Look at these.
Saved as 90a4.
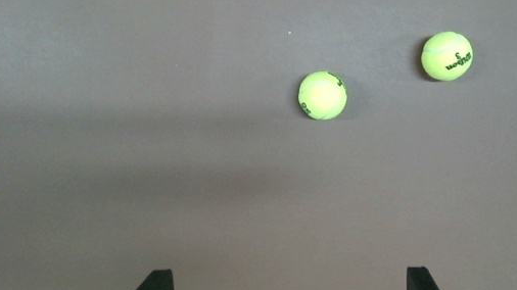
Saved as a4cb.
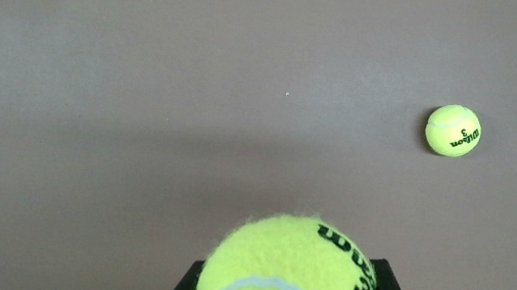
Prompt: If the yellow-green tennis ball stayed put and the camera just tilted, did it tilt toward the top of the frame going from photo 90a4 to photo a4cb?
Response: yes

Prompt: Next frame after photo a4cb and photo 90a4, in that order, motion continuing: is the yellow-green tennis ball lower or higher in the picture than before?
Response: higher

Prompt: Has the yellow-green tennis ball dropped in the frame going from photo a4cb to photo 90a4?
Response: no

